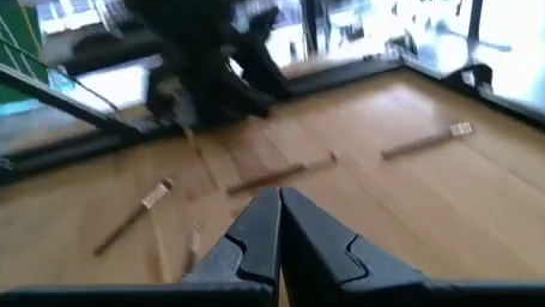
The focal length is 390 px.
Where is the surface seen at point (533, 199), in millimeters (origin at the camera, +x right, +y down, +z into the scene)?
(269, 47, 419)

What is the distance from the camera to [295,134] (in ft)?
1.927

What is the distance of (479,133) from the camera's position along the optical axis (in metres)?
0.532

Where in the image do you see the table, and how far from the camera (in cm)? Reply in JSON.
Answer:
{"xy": [479, 206], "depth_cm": 42.0}

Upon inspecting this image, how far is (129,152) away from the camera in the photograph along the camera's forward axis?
60.0 centimetres

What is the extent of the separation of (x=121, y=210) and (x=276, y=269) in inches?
18.19

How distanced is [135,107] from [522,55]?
2.928 meters

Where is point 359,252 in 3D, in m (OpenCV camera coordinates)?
(0.015, 0.017, 0.071)

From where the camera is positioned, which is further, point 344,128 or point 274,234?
point 344,128

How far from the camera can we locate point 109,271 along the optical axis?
399mm

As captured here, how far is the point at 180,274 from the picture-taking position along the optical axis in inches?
15.28

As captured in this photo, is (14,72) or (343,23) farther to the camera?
(343,23)

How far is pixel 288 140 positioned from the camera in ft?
1.880

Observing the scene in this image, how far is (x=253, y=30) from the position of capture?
393 millimetres

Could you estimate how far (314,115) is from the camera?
631 millimetres

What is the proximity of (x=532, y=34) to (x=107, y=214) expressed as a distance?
351.6cm

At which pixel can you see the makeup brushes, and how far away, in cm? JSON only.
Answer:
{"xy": [274, 175], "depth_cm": 50.5}

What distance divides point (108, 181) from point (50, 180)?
0.327ft
